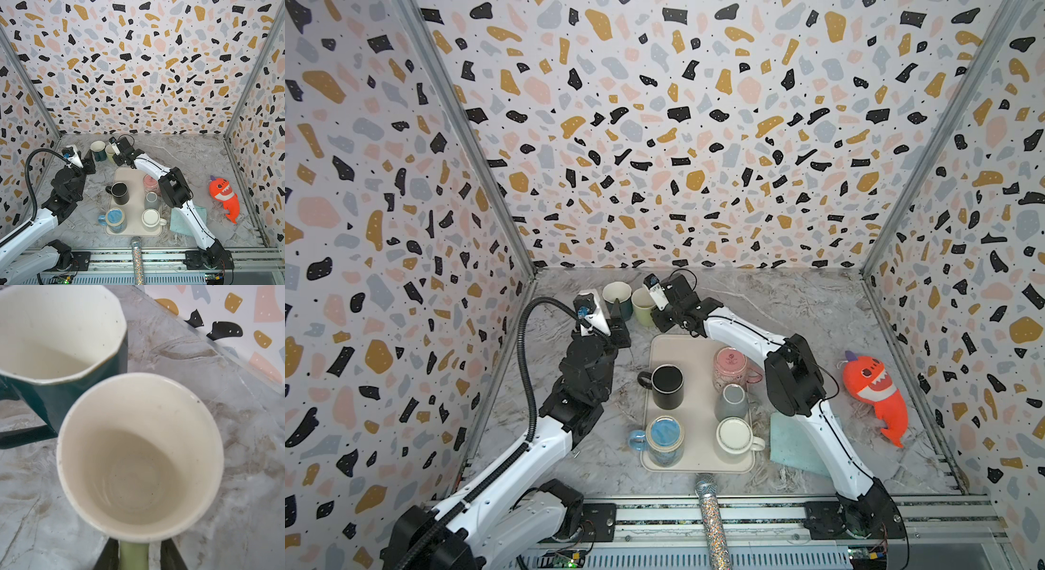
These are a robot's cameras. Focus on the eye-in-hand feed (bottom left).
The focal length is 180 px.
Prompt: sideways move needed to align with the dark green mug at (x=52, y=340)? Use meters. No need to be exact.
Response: Left: 0.07 meters

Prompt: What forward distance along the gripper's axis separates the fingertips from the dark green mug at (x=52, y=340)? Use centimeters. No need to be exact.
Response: ~10 centimeters

